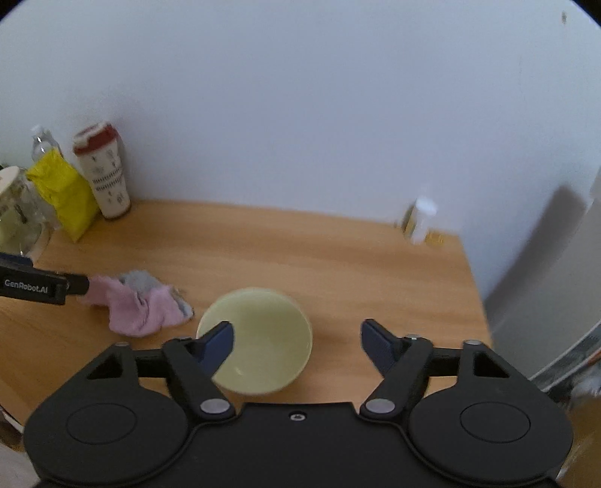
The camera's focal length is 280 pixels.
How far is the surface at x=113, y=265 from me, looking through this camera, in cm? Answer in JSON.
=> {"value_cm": 36.0}
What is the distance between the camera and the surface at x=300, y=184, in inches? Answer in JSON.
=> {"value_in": 17.1}
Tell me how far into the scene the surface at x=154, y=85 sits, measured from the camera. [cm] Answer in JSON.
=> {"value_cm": 31.4}
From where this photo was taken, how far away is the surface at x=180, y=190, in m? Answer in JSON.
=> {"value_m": 0.461}
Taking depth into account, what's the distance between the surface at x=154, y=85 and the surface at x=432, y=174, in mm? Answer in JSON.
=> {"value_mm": 450}
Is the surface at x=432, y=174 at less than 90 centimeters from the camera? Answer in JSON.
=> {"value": true}
